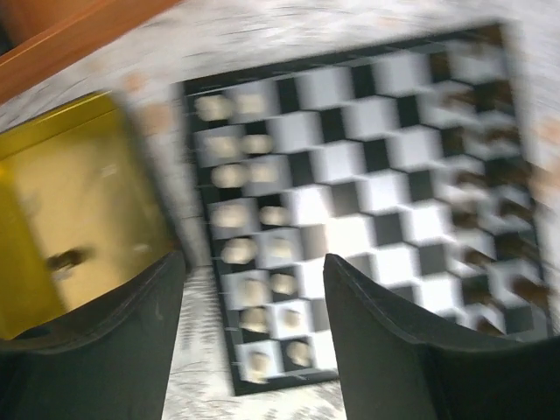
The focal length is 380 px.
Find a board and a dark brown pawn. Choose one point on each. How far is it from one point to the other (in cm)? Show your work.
Board: pixel (360, 162), depth ≈ 31.6 cm
Dark brown pawn: pixel (533, 292), depth ≈ 31.2 cm
Offset across the image ≈ 18.1 cm
Depth offset = 31.6 - 31.2 = 0.4 cm
Straight-line distance = √(offset across the image² + depth offset²) = √(18.1² + 0.4²) = 18.1 cm
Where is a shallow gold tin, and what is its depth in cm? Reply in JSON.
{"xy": [49, 192], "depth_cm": 34.7}
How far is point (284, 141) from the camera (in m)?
0.319
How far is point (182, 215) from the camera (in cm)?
34.3
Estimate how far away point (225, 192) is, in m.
0.323
